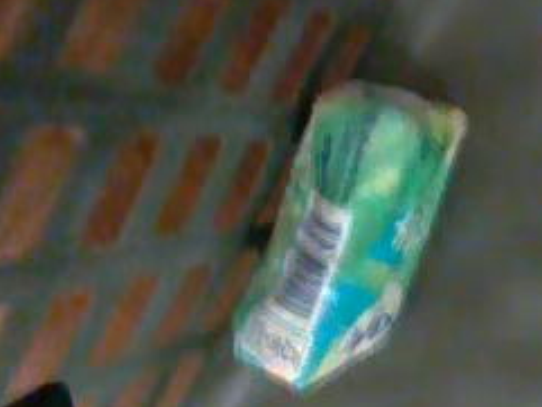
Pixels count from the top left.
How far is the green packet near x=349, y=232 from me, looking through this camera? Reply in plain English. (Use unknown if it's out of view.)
The green packet near x=349, y=232 has a depth from the camera of 16.9 cm.

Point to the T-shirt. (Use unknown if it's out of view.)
unknown

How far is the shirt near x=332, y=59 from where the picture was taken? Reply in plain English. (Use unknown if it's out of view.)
unknown

